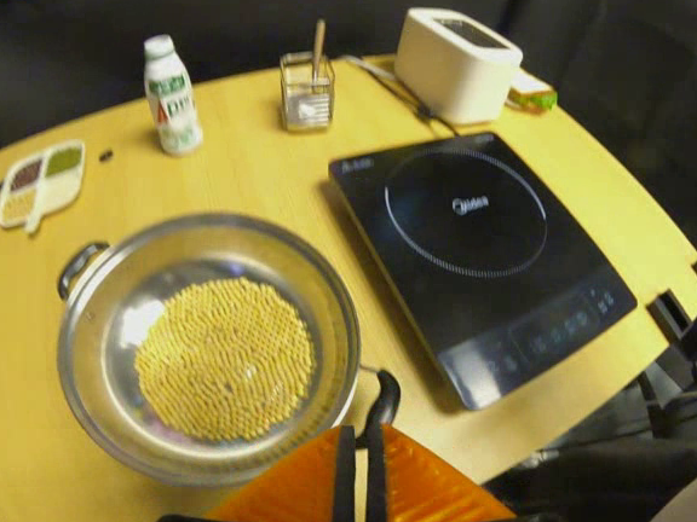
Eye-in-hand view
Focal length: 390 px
For this image, is the black induction cooktop at <483, 257> less than 8 inches away from the camera?
=> no
The divided dish at <41, 183> is how far from the camera?
=> The camera's distance to the divided dish at <41, 183> comes out to 17.3 inches.
Depth reading at the point at <633, 193>?
=> The range from the camera to the point at <633, 193> is 20.6 inches.
How much distance separates the camera from the white toaster at <455, 62>?
=> The picture puts the white toaster at <455, 62> at a depth of 19.1 inches.
I'd like the distance from the camera to the steel pot at <211, 347>.
=> The steel pot at <211, 347> has a depth from the camera of 12.8 inches.
Of the sandwich at <531, 97> and the small bottle at <172, 98>, which is a longer way from the camera?
=> Between the sandwich at <531, 97> and the small bottle at <172, 98>, the greater distance from the camera belongs to the sandwich.
Calculate the distance from the divided dish at <41, 183> to the steel pot at <211, 347>.
=> As the crow flies, the divided dish at <41, 183> to the steel pot at <211, 347> is 16.6 inches.
I'm trying to tell which is farther from the camera, the point at <485, 344> or the point at <161, 9>.
=> For the point at <485, 344> versus the point at <161, 9>, the deeper object is the point at <161, 9>.
